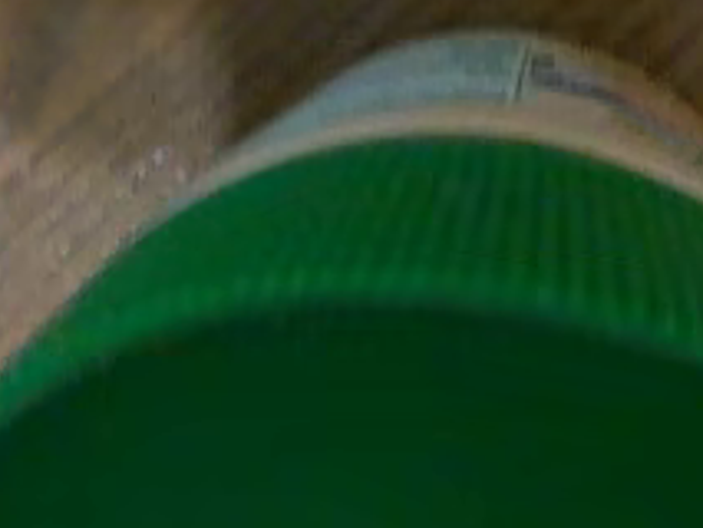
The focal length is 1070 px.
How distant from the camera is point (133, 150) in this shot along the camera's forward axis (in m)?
0.14

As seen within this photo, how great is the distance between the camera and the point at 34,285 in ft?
0.48

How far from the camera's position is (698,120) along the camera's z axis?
118 millimetres

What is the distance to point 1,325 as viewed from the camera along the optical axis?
5.88 inches

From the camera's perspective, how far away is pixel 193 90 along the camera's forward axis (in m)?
0.13
